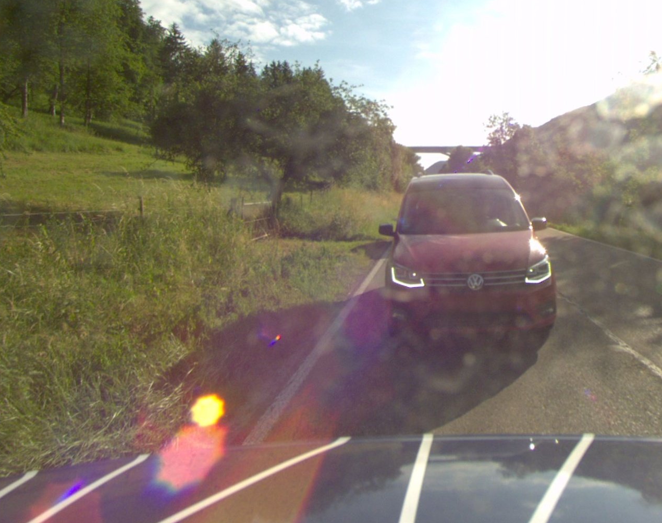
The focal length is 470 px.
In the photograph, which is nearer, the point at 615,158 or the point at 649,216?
the point at 649,216

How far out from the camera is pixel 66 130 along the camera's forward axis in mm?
45256

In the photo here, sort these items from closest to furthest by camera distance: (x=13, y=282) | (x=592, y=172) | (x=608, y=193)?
(x=13, y=282) < (x=608, y=193) < (x=592, y=172)

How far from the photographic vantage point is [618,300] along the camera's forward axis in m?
6.34

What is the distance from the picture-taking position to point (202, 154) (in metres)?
19.2

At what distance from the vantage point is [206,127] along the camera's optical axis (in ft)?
64.7

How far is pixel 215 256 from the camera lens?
9.99 metres

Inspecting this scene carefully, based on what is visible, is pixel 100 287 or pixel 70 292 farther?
pixel 100 287

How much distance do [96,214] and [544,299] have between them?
18.1 m

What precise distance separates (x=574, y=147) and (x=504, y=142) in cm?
3380

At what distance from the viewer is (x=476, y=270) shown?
4483mm

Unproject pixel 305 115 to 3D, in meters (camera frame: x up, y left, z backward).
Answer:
(6.34, 0.96, -20.58)

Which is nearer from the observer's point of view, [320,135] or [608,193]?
[320,135]

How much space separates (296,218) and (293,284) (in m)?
11.1

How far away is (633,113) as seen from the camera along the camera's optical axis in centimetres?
2066

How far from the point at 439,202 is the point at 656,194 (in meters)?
15.8

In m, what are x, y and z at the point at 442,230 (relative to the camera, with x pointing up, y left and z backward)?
(0.41, -1.51, -6.14)

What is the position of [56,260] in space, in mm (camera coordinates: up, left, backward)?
(81, 3369, -6985)

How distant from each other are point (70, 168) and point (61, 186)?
645 cm

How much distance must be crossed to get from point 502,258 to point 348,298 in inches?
145

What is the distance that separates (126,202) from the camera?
2314 centimetres

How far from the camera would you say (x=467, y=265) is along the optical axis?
4.59 m

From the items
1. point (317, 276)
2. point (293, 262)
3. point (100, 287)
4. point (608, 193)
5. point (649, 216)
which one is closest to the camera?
point (100, 287)
